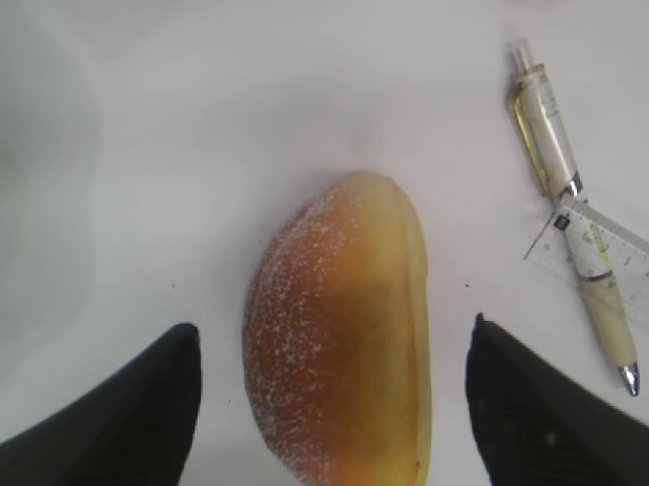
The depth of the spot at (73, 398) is 8.0 inches.
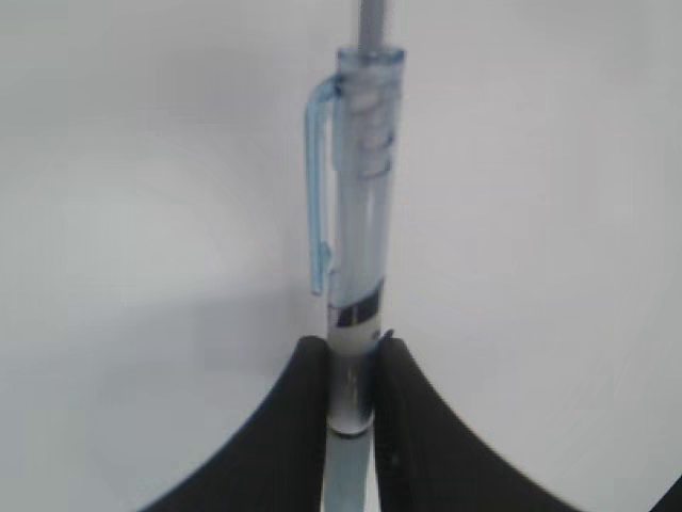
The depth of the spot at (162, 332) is 6.7 inches.
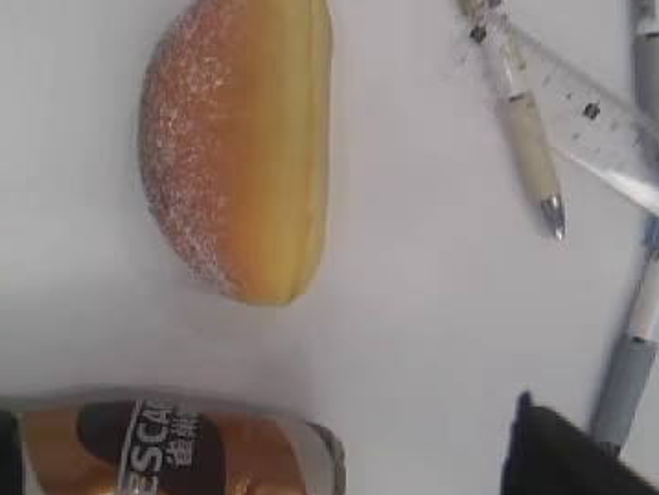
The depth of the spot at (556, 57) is 13.4 inches.
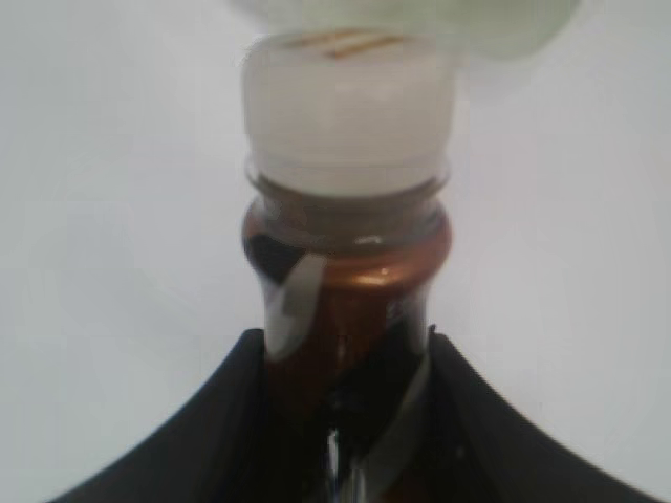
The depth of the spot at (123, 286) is 10.5 inches.
